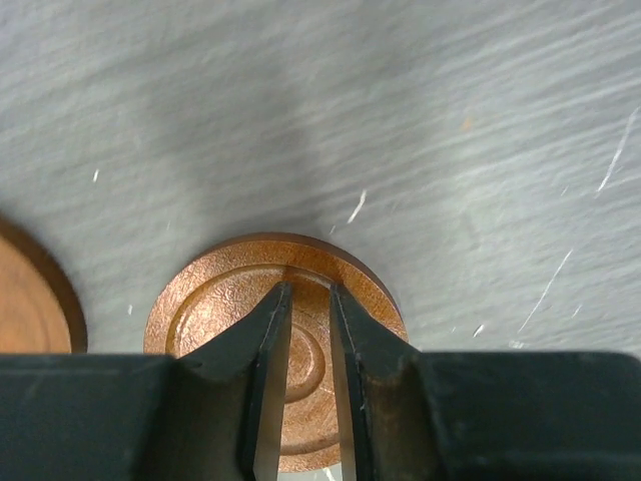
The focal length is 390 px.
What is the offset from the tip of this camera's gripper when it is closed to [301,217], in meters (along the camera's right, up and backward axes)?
(-0.003, 0.028, -0.001)

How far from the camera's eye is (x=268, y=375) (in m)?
0.09

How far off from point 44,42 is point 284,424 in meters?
0.17

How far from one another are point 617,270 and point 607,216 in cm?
2.2

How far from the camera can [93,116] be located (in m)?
0.14

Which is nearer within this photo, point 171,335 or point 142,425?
point 142,425

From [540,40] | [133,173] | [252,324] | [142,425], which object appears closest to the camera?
[142,425]

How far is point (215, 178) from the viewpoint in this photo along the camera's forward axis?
148 mm

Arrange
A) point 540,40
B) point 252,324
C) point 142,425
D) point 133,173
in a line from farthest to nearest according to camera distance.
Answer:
point 133,173 → point 540,40 → point 252,324 → point 142,425

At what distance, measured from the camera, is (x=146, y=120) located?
0.468 ft

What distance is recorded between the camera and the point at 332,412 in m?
0.17

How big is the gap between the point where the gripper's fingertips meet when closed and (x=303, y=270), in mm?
9

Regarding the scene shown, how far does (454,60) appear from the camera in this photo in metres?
0.13

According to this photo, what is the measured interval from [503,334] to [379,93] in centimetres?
10.8

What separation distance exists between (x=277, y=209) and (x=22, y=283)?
108mm

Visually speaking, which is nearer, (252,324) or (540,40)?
(252,324)

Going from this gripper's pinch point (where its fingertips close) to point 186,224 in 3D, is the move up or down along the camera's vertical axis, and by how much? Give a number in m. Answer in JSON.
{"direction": "up", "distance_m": 0.026}

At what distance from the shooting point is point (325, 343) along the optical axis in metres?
0.16

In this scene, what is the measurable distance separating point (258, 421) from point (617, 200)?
14.6cm

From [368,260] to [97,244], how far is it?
0.11 metres

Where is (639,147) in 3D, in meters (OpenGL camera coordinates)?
(0.112, 0.034, -0.135)

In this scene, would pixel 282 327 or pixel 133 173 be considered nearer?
pixel 282 327

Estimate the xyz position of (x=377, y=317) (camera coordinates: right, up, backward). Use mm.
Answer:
(24, -28, -152)

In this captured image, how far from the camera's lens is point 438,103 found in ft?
0.44

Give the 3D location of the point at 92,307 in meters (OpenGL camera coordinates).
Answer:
(-0.096, -0.027, -0.169)

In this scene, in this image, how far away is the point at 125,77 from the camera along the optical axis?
138 millimetres

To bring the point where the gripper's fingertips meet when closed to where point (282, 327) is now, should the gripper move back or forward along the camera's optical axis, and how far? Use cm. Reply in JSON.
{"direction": "back", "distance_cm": 3.2}
